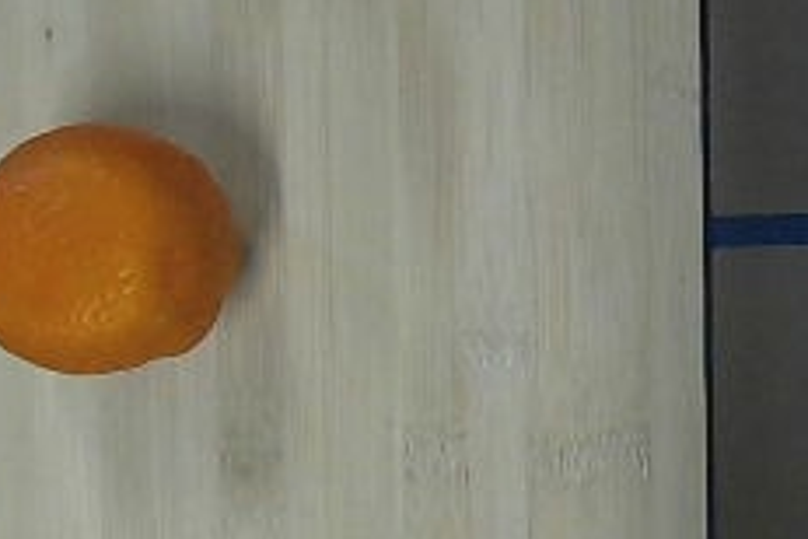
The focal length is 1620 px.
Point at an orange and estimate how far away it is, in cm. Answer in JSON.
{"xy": [103, 236], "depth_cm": 44.0}
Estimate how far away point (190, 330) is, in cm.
46.4
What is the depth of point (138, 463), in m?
0.508
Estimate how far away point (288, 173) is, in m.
0.500
